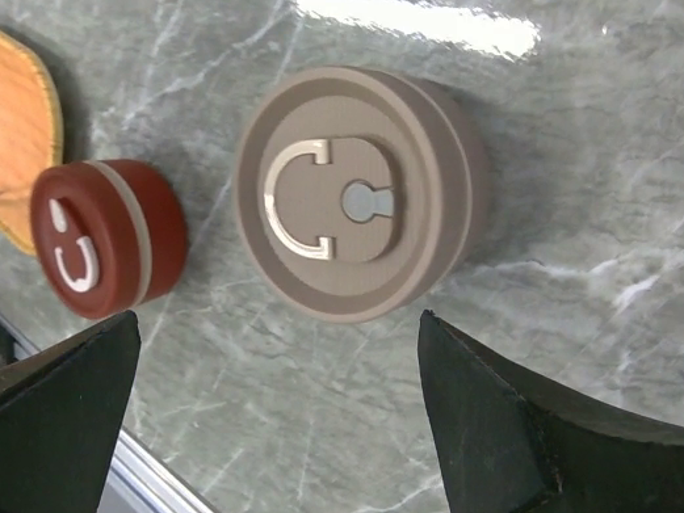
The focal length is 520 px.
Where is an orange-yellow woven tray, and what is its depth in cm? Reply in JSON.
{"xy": [8, 114], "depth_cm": 50.7}
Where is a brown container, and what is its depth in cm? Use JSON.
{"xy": [106, 219], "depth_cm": 34.1}
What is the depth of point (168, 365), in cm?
45.2
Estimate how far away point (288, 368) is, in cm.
36.3
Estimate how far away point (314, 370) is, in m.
0.348
